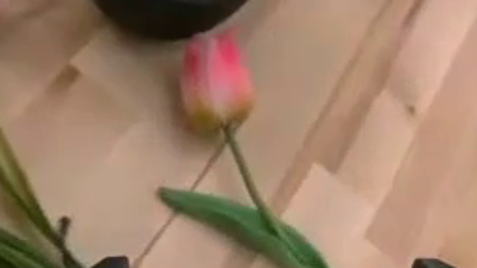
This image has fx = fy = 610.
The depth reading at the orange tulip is 29.8 centimetres.
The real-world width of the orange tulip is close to 3.4 centimetres.
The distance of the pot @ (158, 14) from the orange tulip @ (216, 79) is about 4.2 centimetres.
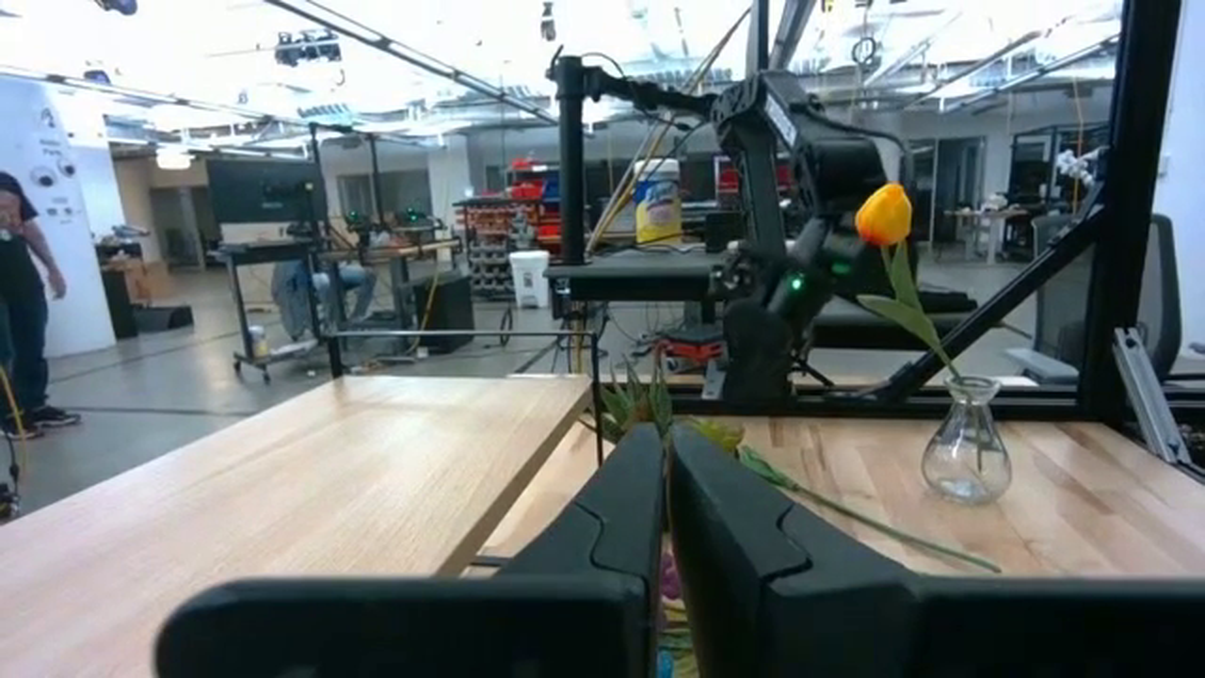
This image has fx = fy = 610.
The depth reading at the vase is 52.5 centimetres.
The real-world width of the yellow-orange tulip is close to 4.2 centimetres.
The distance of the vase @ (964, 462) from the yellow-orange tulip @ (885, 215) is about 23.1 centimetres.
